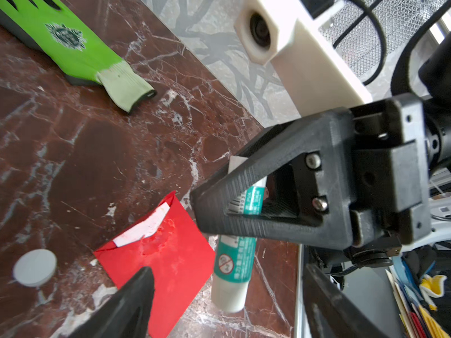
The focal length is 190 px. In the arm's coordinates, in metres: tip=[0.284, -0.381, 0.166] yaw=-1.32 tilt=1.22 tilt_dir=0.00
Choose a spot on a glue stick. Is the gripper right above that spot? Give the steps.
Glue stick: at (232, 263)
Going straight down, the gripper lands at: (216, 279)
Offset right in the picture ≈ 0.006 m
Offset up in the picture ≈ 0.007 m
Picture right, in the arm's axes = (cos(yaw), sin(yaw)) = (cos(-1.32), sin(-1.32)) = (0.248, -0.969)
Picture up, in the arm's axes = (-sin(yaw), cos(yaw)) = (0.969, 0.248)
Move = offset right × picture right + offset up × picture up = 0.006 × (0.248, -0.969) + 0.007 × (0.969, 0.248) = (0.008, -0.004) m
New position = tip + move = (0.284, -0.381) + (0.008, -0.004) = (0.292, -0.385) m
Length of the move = √(0.008² + (-0.004)²) = 0.009 m
Lined up (within 0.02 m)? 0.009 < 0.02, so yes
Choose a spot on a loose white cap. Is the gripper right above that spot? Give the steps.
Loose white cap: at (35, 267)
Going straight down, the gripper lands at: (216, 279)
Offset right in the picture ≈ -0.092 m
Offset up in the picture ≈ 0.015 m
Picture right, in the arm's axes = (cos(yaw), sin(yaw)) = (cos(-1.32), sin(-1.32)) = (0.248, -0.969)
Picture up, in the arm's axes = (-sin(yaw), cos(yaw)) = (0.969, 0.248)
Move = offset right × picture right + offset up × picture up = -0.092 × (0.248, -0.969) + 0.015 × (0.969, 0.248) = (-0.008, 0.093) m
New position = tip + move = (0.284, -0.381) + (-0.008, 0.093) = (0.276, -0.288) m
Length of the move = √((-0.008)² + 0.093²) = 0.093 m
Lined up (within 0.02 m)? 0.093 ≥ 0.02, so no
